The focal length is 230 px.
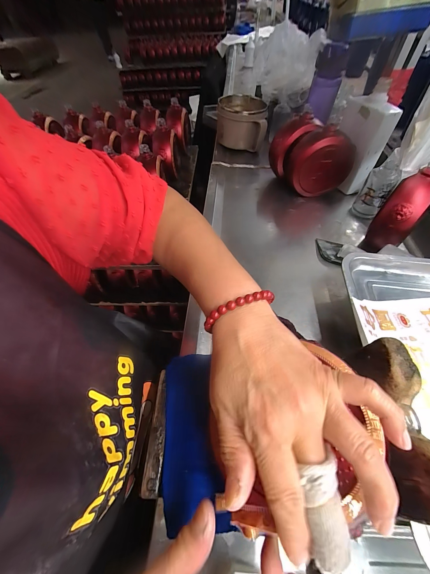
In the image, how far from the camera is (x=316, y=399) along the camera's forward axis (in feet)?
0.474

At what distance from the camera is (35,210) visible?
17.3cm

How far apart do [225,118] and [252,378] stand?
74.2 centimetres

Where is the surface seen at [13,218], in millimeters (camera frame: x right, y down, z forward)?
(-144, -49, 166)

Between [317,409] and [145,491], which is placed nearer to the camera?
[317,409]

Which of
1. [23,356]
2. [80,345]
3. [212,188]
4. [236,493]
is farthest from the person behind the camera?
[212,188]

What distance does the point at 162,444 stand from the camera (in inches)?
9.28

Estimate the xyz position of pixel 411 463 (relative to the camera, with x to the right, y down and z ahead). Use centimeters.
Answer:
(14.2, 12.8, 16.7)

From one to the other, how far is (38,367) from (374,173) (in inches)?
24.89

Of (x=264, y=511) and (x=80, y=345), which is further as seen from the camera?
(x=80, y=345)

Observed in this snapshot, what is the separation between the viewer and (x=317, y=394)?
0.146 m

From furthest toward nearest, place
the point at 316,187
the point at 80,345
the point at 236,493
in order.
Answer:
the point at 316,187, the point at 80,345, the point at 236,493

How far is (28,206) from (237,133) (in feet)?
2.200

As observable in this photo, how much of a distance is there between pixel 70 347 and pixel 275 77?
856mm

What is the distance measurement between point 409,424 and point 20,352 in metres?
0.288

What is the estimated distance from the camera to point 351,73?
1093 millimetres

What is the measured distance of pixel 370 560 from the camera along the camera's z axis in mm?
214

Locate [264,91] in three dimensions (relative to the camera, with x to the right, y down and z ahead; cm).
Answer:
(15.0, -59.4, 70.3)

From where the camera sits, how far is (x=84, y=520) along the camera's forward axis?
0.152 m

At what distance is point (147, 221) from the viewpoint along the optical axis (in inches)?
9.84

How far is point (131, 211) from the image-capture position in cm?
23.3

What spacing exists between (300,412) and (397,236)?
0.394 m

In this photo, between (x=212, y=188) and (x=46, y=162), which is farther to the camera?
(x=212, y=188)
